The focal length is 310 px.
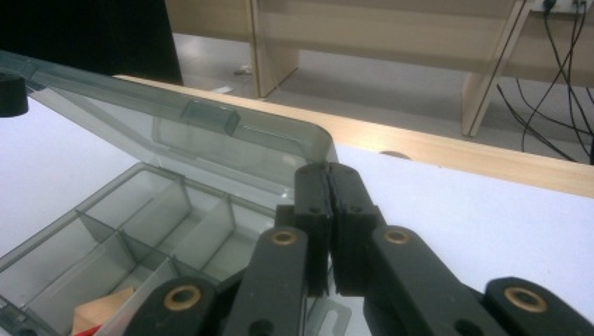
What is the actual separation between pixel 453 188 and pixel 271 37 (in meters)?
1.613

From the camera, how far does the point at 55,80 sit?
0.548ft

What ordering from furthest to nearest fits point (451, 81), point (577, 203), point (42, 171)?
1. point (451, 81)
2. point (42, 171)
3. point (577, 203)

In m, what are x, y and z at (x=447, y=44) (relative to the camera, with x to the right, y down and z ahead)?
(0.688, -0.568, 1.384)

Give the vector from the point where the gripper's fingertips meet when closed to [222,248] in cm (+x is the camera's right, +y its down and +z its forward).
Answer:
(-7.0, 5.9, 13.7)

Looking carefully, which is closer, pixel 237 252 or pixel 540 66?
pixel 237 252

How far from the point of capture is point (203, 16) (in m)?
1.746

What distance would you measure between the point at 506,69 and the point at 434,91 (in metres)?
0.666

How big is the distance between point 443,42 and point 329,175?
1.560 m

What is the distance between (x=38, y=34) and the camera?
1067 millimetres

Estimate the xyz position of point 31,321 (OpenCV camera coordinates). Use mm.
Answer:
(-153, 88, 175)

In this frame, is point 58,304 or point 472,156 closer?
point 58,304

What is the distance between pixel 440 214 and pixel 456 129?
156.3cm

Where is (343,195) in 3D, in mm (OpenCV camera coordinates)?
(13, 7, 84)

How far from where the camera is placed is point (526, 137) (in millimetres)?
1541

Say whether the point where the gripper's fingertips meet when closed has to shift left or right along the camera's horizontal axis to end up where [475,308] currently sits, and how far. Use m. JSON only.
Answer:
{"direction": "right", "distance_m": 0.020}

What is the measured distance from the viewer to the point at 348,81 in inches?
83.04

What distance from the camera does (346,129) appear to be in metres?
0.429

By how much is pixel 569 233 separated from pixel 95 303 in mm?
369

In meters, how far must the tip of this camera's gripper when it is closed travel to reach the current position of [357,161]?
0.233

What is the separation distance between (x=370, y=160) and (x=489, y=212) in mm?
123

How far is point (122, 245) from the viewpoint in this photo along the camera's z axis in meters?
0.220

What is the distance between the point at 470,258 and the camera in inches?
9.44

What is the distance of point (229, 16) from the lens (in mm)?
1678

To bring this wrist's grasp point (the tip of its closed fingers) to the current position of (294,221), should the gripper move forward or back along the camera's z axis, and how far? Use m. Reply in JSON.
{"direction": "back", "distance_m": 0.036}

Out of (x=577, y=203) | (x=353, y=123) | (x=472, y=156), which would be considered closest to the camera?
(x=577, y=203)

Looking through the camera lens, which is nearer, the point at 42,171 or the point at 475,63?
the point at 42,171
